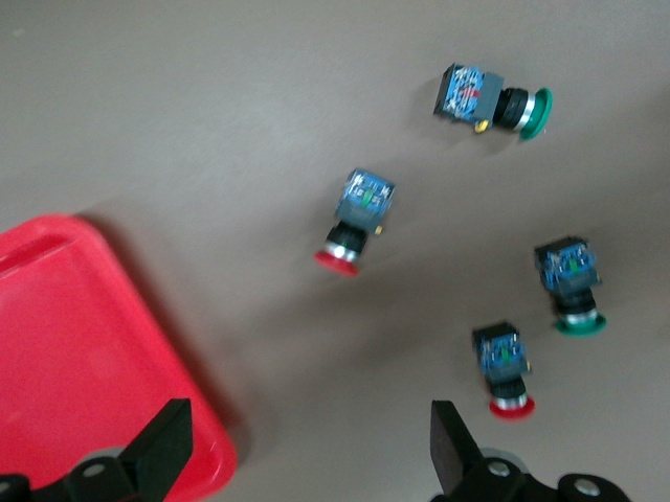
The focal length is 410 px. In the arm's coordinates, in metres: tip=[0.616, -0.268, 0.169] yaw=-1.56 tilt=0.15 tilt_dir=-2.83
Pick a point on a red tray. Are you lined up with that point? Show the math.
Red tray: at (89, 365)
Spot straight below the gripper: (315, 279)
Error right in the image ≈ -0.196 m
Error up in the image ≈ -0.068 m
Image right, in the arm's axes = (cos(yaw), sin(yaw)) = (cos(-1.56), sin(-1.56)) = (0.011, -1.000)
Image up, in the arm's axes = (-sin(yaw), cos(yaw)) = (1.000, 0.011)
Move = error right * image right + error up * image up = -0.196 * (0.011, -1.000) + (-0.068) * (1.000, 0.011) = (-0.070, 0.195) m
Goal = tip + move = (0.616, -0.268) + (-0.070, 0.195) = (0.546, -0.073) m
Length of the move = sqrt((-0.070)^2 + 0.195^2) = 0.207 m
Lined up (within 0.02 m)? 0.207 >= 0.02, so no
